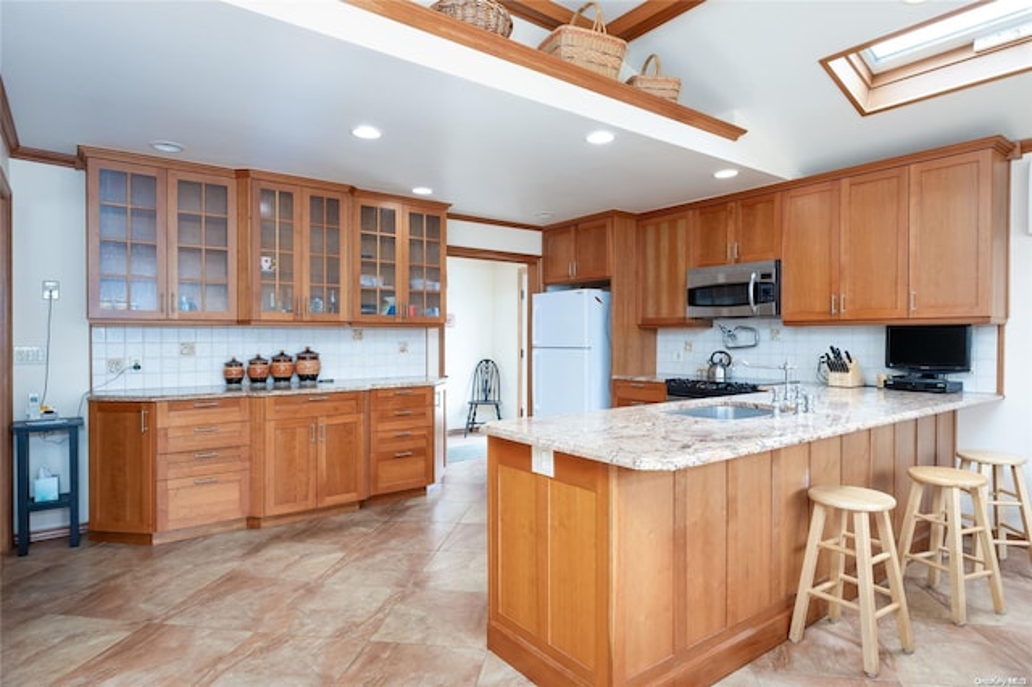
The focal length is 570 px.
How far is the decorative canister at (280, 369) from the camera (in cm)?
406.6
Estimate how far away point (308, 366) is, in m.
4.20
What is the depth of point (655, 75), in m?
3.06
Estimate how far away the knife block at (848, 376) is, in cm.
379.1
